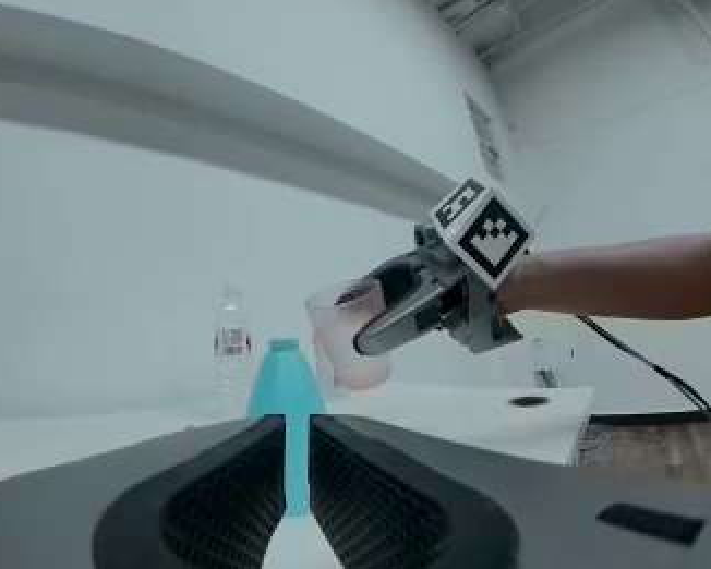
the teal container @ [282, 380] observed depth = 10 in
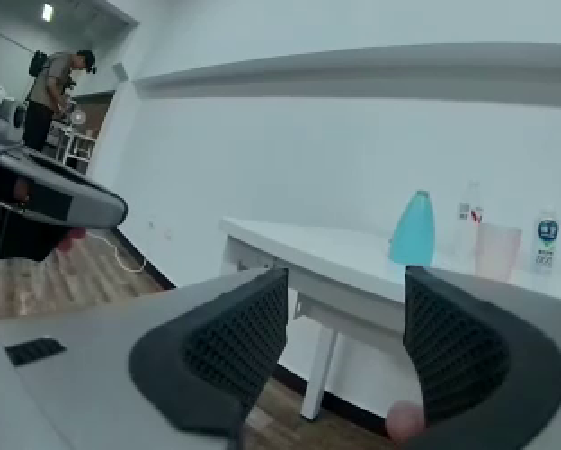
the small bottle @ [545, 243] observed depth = 18 in
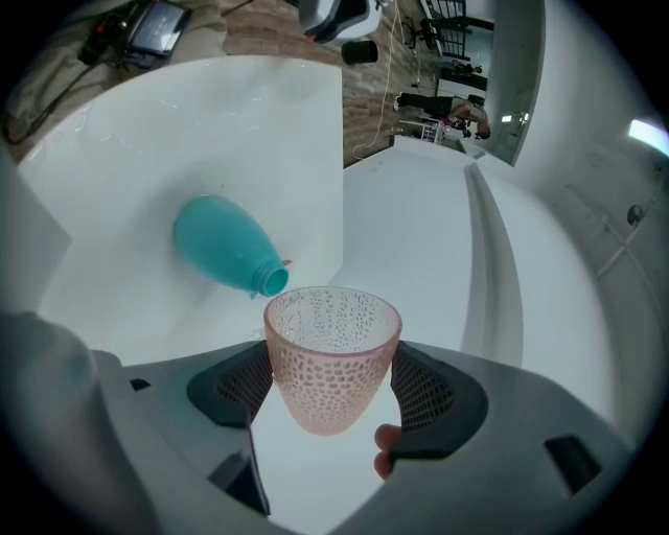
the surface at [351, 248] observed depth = 30 in
